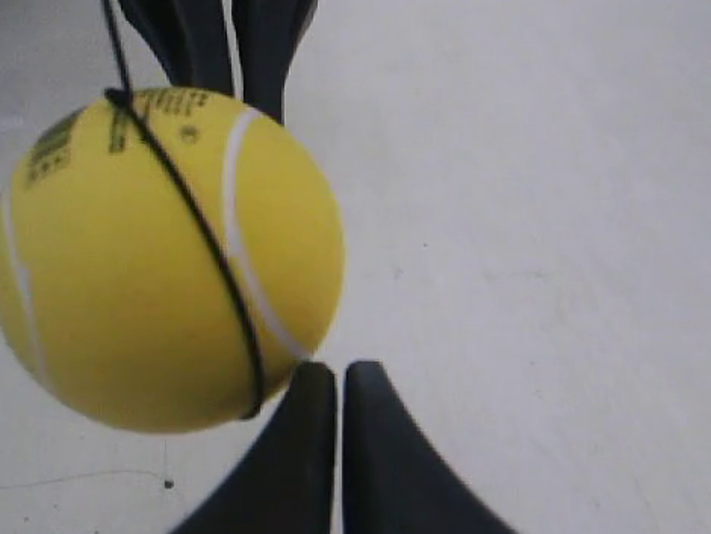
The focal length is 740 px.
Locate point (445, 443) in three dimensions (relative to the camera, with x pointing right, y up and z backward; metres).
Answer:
(0.034, -0.066, -0.289)

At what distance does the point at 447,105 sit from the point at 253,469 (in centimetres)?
40.9

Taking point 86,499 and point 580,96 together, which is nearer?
point 86,499

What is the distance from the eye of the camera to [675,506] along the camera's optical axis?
0.267 meters

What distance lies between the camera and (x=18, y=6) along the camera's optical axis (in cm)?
62.2

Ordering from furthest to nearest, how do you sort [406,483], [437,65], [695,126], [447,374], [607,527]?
[437,65] → [695,126] → [447,374] → [607,527] → [406,483]

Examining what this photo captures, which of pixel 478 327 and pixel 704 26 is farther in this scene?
pixel 704 26

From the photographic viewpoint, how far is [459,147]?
17.02 inches

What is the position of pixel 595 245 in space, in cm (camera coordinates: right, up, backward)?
(11.6, 1.1, -36.4)

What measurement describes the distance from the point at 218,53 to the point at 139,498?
7.37 inches

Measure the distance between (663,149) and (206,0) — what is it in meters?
0.337

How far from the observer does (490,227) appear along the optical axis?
0.378m

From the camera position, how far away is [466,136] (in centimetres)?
44.0

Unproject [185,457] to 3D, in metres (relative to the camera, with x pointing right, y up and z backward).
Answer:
(-0.065, -0.072, -0.292)

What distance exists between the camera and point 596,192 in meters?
0.395

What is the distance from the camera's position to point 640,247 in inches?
14.24

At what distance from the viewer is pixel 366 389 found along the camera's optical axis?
105 millimetres

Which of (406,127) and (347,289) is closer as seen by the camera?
(347,289)

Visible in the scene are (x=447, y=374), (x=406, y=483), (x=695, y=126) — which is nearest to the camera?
(x=406, y=483)

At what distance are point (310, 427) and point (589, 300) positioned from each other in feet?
0.879

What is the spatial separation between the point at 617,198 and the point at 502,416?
6.04 inches

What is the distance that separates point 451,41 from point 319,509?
1.630 ft

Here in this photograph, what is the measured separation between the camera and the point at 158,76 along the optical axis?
0.518 meters
